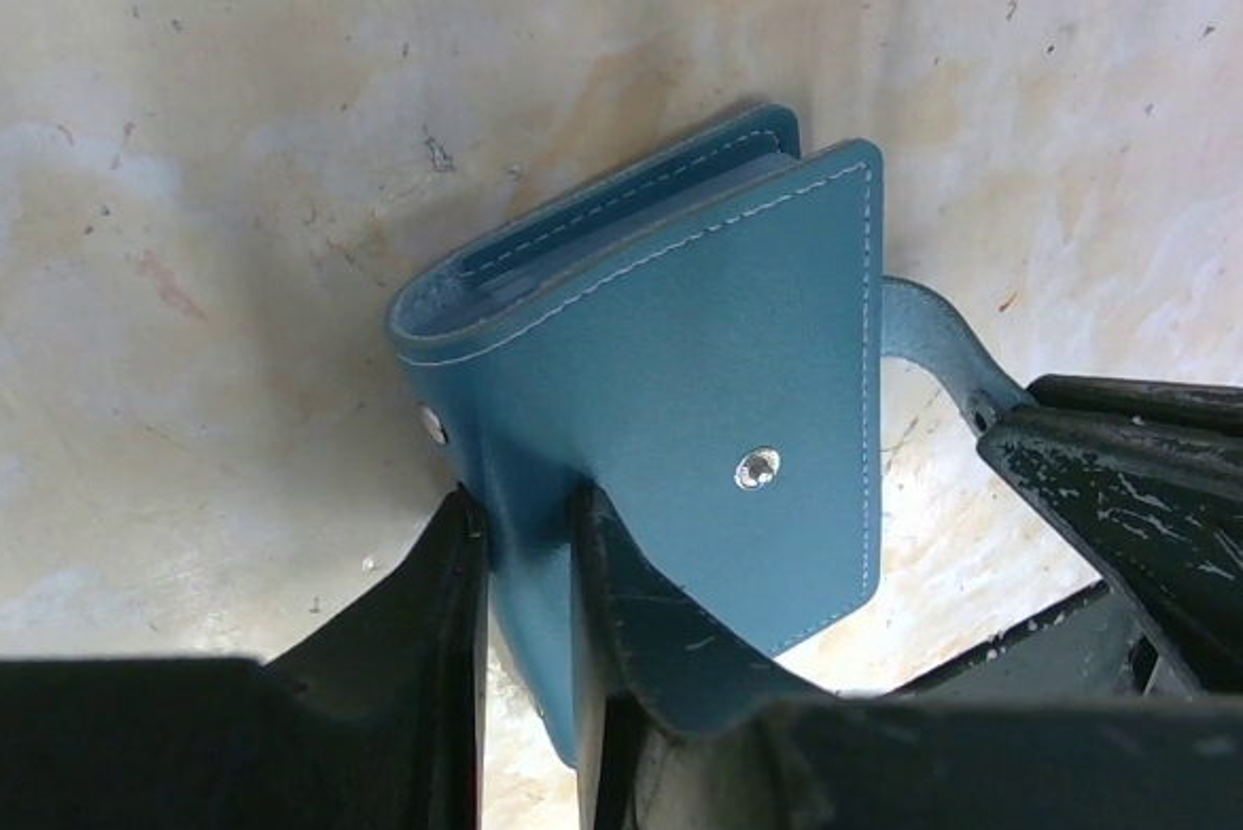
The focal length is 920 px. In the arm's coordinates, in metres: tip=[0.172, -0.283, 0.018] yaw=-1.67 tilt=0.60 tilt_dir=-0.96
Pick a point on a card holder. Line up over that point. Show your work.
Card holder: at (675, 370)
Spot straight below the gripper: (528, 509)
Offset right in the picture ≈ 0.020 m
Offset up in the picture ≈ 0.025 m
Picture right, in the arm's axes = (cos(yaw), sin(yaw)) = (cos(-1.67), sin(-1.67)) = (-0.099, -0.995)
Picture up, in the arm's axes = (-sin(yaw), cos(yaw)) = (0.995, -0.099)
Move = offset right · picture right + offset up · picture up = 0.020 · (-0.099, -0.995) + 0.025 · (0.995, -0.099) = (0.023, -0.022) m
Target = tip + move = (0.172, -0.283) + (0.023, -0.022) = (0.195, -0.305) m
Distance to move = √(0.023² + (-0.022)²) = 0.032 m
Lined up before moving (within 0.02 m)? 0.032 ≥ 0.02, so no
